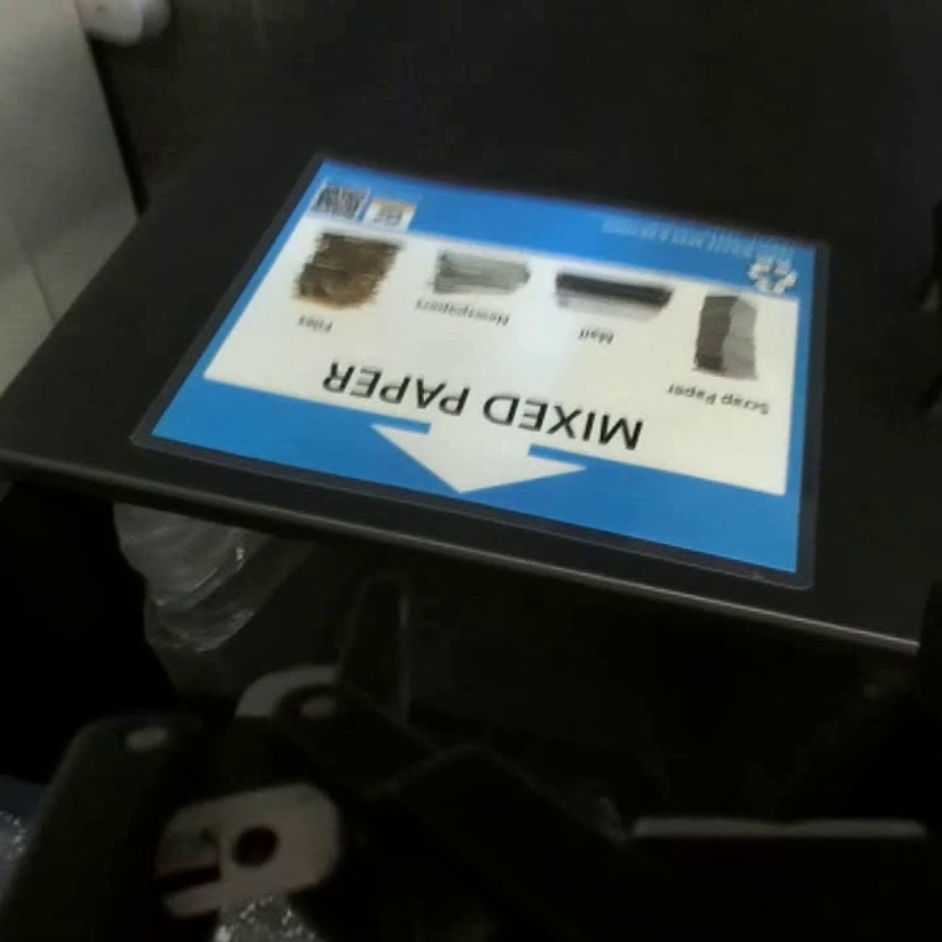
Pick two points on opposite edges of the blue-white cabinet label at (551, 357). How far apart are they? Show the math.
Real span ≈ 28.3 cm
Edge pixels: (237, 285), (808, 417)
Span in the image = √((808 − 237)² + (417 − 285)²) = 586 px
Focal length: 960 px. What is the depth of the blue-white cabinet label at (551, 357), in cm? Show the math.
Depth = focal length × real span / span in the image = 960 × 28.3 / 586 = 46.4 cm
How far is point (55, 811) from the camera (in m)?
0.10
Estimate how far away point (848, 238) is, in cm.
51.9
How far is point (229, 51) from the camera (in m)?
0.99
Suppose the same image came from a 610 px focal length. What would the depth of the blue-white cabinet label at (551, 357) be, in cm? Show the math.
Depth = focal length × real span / span in the image = 610 × 28.3 / 586 = 29.5 cm
